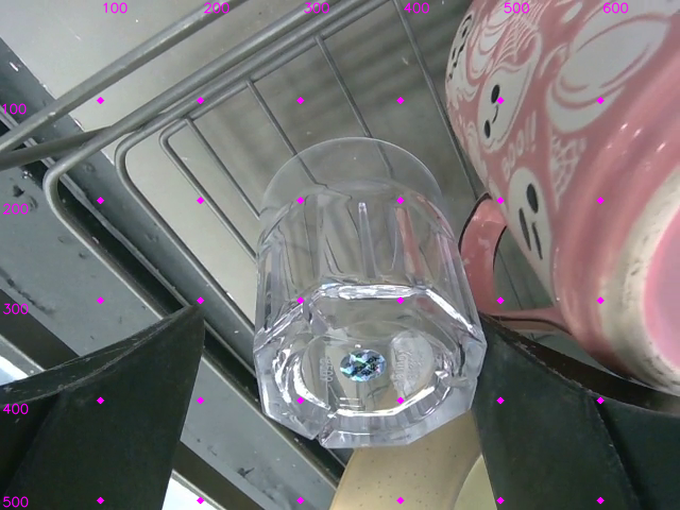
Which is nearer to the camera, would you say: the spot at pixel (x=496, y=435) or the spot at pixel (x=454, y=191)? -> spot at pixel (x=496, y=435)
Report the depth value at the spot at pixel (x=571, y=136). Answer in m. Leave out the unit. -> 0.062
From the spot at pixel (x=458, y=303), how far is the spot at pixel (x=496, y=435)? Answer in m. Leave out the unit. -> 0.038
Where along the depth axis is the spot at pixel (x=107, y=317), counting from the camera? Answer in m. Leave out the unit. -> 0.252
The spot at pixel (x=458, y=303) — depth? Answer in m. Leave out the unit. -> 0.110
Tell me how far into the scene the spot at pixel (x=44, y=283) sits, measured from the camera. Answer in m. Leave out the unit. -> 0.237
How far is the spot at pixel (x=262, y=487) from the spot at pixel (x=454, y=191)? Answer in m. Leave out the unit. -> 0.297
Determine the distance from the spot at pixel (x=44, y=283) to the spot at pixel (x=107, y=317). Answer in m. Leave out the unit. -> 0.039
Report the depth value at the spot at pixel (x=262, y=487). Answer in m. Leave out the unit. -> 0.352
